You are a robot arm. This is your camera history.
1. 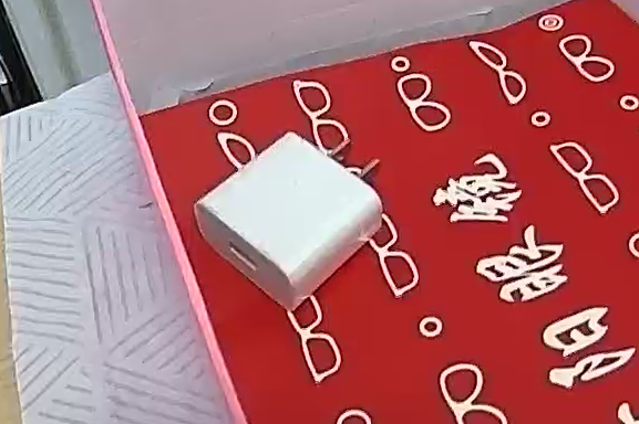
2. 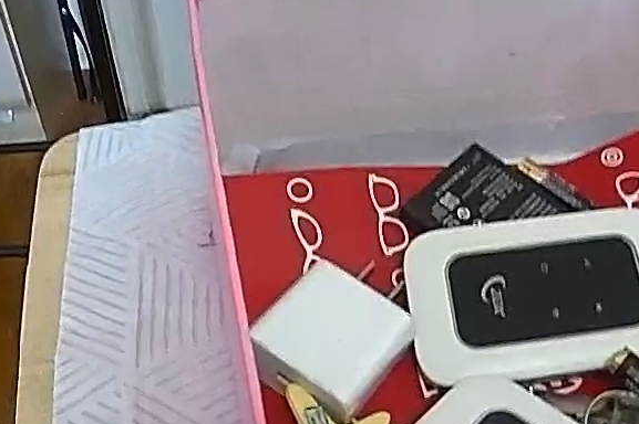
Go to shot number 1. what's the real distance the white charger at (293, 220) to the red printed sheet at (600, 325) Roughly 9.8cm
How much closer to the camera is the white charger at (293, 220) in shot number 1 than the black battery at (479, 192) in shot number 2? 6.0cm
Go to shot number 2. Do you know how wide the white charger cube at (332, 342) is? Roughly 4.3cm
